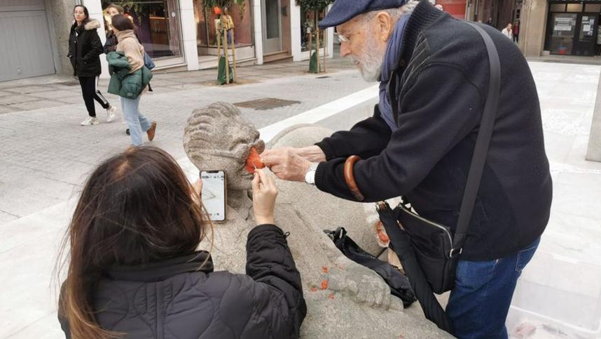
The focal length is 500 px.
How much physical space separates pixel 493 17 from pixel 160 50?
96.9 ft

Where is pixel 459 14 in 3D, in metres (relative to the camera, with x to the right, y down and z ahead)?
(9.33, -9.07, 29.12)

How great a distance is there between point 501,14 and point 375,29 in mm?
43487

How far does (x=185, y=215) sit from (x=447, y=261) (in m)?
1.05

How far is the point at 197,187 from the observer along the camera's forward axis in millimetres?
2277

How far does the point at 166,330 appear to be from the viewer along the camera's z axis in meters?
1.35

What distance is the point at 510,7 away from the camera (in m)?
40.8

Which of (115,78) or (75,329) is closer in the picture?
(75,329)

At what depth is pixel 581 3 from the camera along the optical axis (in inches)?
918

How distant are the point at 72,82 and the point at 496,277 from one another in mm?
12842

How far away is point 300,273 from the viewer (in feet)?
7.78

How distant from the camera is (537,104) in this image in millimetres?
1795

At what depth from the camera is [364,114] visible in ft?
26.5

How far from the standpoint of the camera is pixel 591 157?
607cm

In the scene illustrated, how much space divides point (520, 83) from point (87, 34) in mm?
7562

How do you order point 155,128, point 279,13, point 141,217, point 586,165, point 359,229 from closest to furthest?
point 141,217 < point 359,229 < point 586,165 < point 155,128 < point 279,13

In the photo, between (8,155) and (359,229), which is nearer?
(359,229)

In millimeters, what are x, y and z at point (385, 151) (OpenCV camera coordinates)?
(309, -64, 1808)

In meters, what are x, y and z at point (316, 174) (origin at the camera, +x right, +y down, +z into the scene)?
(0.07, 0.02, 2.03)

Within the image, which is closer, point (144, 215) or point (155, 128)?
point (144, 215)

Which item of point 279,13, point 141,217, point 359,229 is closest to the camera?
point 141,217

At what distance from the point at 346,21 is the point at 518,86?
700 mm

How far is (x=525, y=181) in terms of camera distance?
5.77 feet
